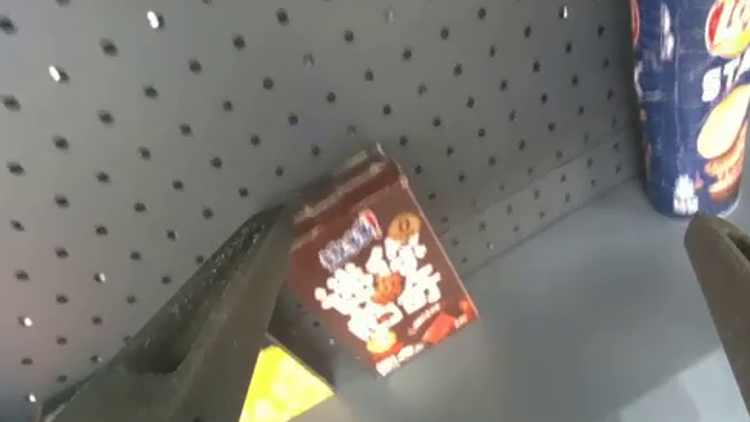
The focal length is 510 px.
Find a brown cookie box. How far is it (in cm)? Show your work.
Position in the image: (373, 273)
Endpoints: (305, 305), (430, 228)
Size in the image = sqrt((430 - 305)^2 + (305 - 228)^2) = 147 px
True size: about 9.0 cm
Depth = focal length * true size / size in the image = 510 * 9.0 / 147 = 31.2 cm
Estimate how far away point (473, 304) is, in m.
0.406
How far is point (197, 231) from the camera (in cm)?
30.8
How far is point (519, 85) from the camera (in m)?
0.333
